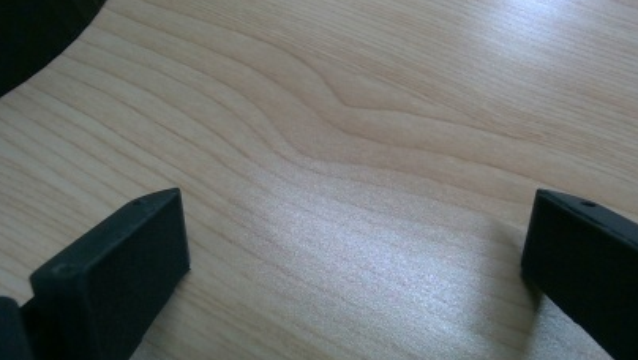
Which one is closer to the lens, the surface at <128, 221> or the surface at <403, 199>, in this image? The surface at <128, 221>.
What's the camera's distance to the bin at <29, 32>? 12.3 centimetres.
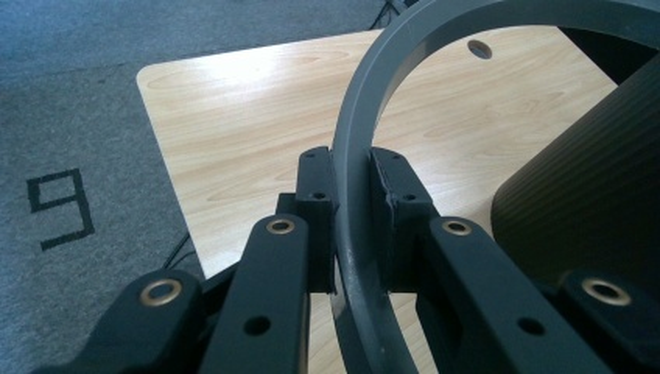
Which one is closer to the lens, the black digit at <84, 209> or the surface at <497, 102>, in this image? The surface at <497, 102>.
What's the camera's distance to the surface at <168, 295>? 6.0 centimetres.
